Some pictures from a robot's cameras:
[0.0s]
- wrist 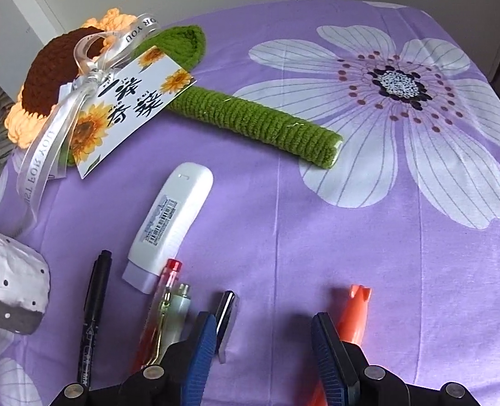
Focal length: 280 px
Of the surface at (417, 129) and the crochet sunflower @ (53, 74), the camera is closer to the surface at (417, 129).
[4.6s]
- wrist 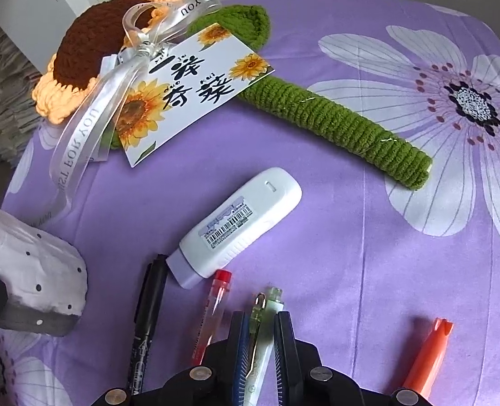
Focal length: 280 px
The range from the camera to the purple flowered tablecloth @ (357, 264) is 12.8 centimetres.
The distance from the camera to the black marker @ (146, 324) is 13.1 centimetres.
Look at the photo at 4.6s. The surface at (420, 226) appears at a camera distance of 12.8 centimetres.
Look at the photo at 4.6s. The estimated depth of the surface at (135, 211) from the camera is 17.4 centimetres.
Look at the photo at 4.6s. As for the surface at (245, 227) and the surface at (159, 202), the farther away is the surface at (159, 202).
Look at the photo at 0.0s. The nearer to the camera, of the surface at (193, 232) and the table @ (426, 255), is the table @ (426, 255).
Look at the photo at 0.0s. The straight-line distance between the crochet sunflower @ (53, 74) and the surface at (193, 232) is 24.5 centimetres.
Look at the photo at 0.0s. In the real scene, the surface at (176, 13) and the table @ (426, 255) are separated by 58.0 centimetres, point to point.
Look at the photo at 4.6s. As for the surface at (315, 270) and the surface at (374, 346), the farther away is the surface at (315, 270).
